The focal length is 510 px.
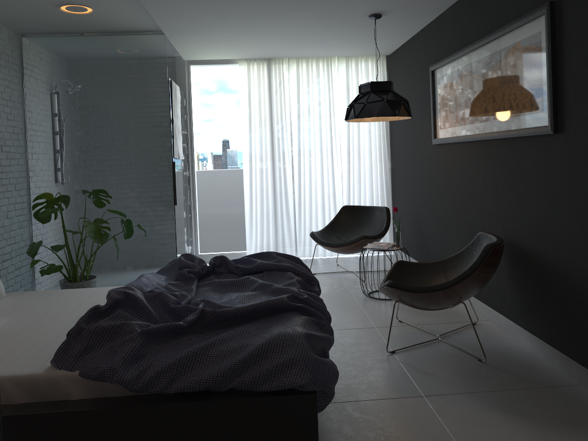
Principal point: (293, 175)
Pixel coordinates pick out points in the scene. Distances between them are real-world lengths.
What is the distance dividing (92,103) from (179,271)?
2576 millimetres

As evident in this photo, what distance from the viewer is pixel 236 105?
249 inches

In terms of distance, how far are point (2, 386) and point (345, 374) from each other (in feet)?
5.72

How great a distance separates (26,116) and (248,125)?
7.95 feet

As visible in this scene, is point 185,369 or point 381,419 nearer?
point 185,369

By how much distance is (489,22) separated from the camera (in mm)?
3566

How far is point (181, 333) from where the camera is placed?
7.34ft

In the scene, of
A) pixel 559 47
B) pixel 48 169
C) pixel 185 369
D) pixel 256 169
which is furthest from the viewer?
pixel 256 169

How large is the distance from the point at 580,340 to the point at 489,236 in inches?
35.7

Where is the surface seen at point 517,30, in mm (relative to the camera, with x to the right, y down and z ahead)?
(1399, -904, 3171)

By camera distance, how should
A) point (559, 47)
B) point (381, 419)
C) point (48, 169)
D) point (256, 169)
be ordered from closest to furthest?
point (381, 419) → point (559, 47) → point (48, 169) → point (256, 169)

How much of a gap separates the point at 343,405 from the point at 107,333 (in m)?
1.22

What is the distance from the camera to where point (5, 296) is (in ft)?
10.6

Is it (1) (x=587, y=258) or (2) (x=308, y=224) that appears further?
(2) (x=308, y=224)

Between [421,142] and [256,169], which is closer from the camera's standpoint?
[421,142]

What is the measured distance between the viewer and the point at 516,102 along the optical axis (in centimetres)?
323

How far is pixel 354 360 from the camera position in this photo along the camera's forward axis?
311 cm

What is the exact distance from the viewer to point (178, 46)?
533cm

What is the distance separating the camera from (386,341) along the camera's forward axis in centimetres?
341

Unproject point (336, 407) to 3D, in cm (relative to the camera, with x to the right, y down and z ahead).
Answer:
(21, 116, 254)

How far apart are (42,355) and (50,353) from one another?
36 mm

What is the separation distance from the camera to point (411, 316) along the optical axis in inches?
155

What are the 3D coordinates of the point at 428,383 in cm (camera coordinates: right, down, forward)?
(73, 113, 277)
